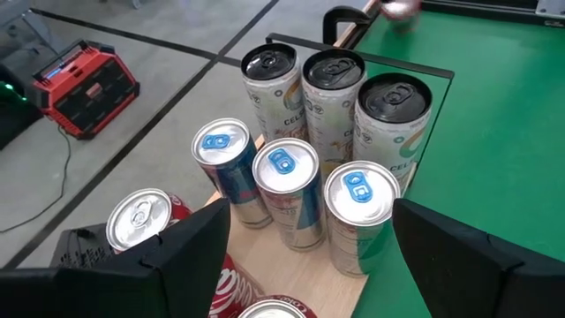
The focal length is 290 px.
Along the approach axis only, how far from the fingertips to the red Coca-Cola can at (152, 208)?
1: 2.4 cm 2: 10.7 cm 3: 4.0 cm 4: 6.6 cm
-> 2
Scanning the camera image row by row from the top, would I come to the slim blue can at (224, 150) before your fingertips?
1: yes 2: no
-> 1
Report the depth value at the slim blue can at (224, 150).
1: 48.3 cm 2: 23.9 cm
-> 2
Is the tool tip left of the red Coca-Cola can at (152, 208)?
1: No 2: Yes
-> 1
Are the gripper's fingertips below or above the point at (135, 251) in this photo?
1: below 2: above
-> 2
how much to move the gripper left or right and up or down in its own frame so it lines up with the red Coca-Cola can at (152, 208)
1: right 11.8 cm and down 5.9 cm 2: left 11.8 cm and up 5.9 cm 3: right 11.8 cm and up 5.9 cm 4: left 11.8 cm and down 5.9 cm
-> 4
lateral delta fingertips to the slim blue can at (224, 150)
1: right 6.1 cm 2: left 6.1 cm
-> 2
